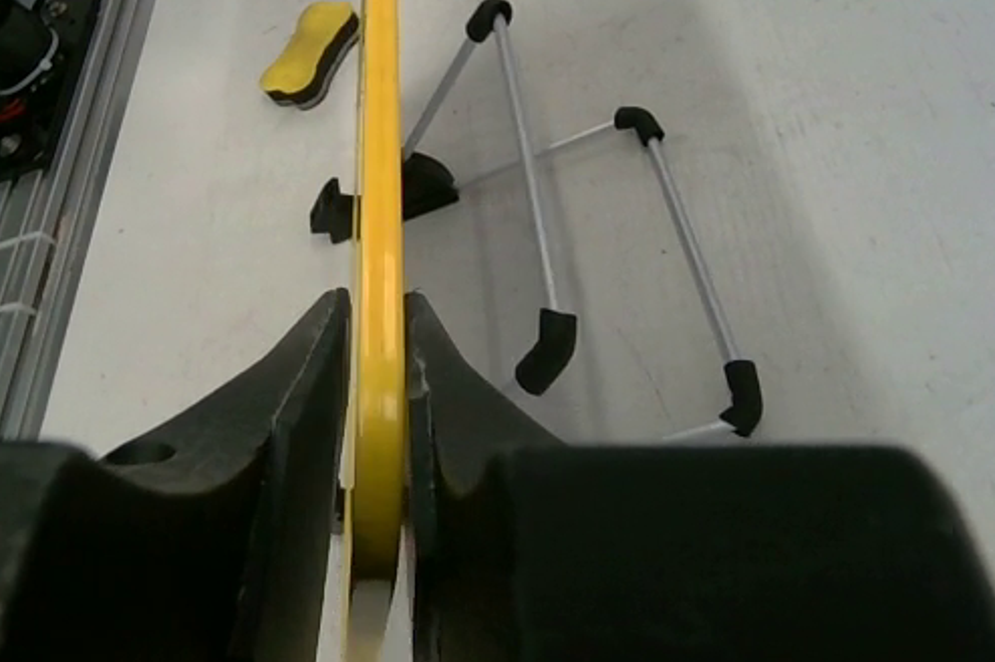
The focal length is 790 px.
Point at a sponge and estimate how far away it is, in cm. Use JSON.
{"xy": [299, 79], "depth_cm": 46.6}
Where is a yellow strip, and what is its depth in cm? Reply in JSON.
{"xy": [375, 498], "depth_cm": 10.3}
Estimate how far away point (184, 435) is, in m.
0.080
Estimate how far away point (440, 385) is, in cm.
9.7
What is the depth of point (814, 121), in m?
0.334
